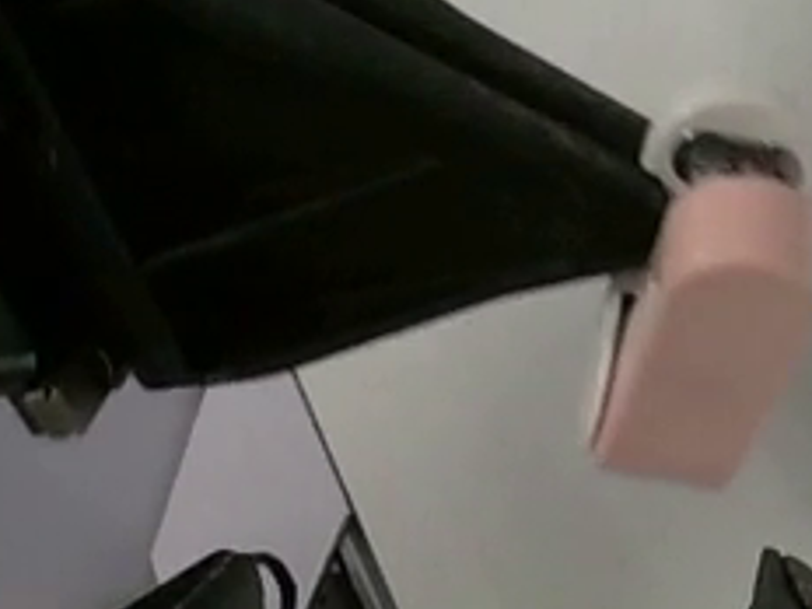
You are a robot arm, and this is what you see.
1. Measure the width of the pinkish-white eraser from the image. Tell me briefly.
The pinkish-white eraser has a width of 2.4 centimetres.
2. For this image, determine the depth of the pinkish-white eraser. Tell me briefly.
Looking through the camera, the pinkish-white eraser is about 18.5 centimetres away.
